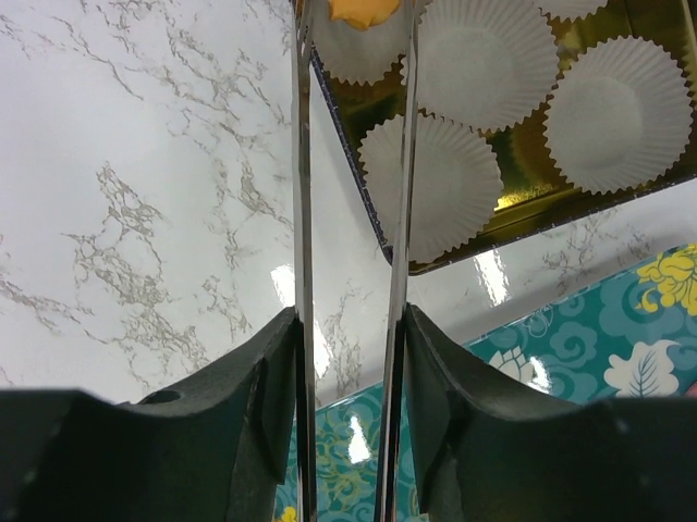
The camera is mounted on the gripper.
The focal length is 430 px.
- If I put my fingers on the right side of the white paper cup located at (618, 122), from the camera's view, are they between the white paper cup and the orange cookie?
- no
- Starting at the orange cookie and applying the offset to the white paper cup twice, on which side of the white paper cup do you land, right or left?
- right
